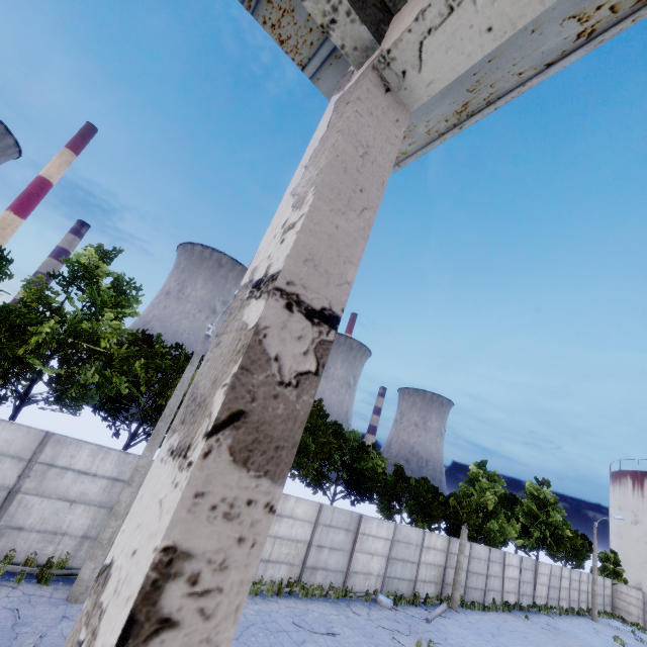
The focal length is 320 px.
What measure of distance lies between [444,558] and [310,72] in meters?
27.8

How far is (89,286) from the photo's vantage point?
46.2ft

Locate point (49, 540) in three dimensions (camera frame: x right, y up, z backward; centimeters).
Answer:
(-880, -695, -1037)

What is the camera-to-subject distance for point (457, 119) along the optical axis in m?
2.03

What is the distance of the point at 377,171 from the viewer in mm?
1461

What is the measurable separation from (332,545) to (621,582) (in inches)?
2001

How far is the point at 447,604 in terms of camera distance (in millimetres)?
20328

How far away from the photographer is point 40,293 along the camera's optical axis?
542 inches

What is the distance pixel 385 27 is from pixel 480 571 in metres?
32.4

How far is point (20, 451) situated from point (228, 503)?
535 inches

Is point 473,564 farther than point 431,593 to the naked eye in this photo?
Yes

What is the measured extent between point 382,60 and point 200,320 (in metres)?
83.1

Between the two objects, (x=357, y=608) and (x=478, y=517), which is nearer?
(x=357, y=608)

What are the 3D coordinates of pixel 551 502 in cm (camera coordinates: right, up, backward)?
(2594, -2042, -3681)

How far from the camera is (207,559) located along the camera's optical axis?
2.83 feet

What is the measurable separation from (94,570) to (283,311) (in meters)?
12.9

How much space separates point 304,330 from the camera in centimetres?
113

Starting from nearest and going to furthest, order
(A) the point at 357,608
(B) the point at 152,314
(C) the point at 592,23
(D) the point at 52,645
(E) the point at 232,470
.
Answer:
(E) the point at 232,470, (C) the point at 592,23, (D) the point at 52,645, (A) the point at 357,608, (B) the point at 152,314

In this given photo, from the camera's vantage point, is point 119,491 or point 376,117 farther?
point 119,491

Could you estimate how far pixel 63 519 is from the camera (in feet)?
34.9

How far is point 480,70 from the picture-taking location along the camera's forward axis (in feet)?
5.78

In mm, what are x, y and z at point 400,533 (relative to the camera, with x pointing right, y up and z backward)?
(4725, -12817, -19766)

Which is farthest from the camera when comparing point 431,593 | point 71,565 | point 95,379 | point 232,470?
point 431,593
